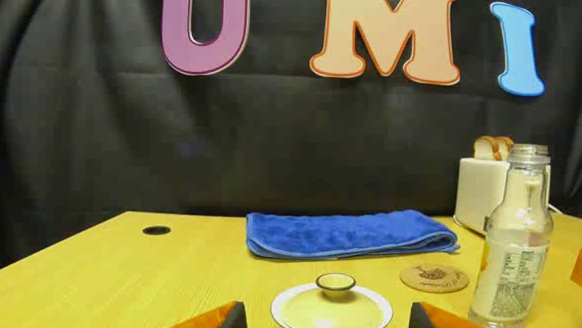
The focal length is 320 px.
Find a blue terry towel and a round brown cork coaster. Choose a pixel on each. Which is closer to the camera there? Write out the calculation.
Blue terry towel: pixel (400, 232), depth ≈ 47.8 cm
Round brown cork coaster: pixel (432, 277), depth ≈ 36.1 cm
Comparison: 36.1 < 47.8
Answer: round brown cork coaster
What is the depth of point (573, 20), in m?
0.665
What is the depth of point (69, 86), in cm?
53.6
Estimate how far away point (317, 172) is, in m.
0.660
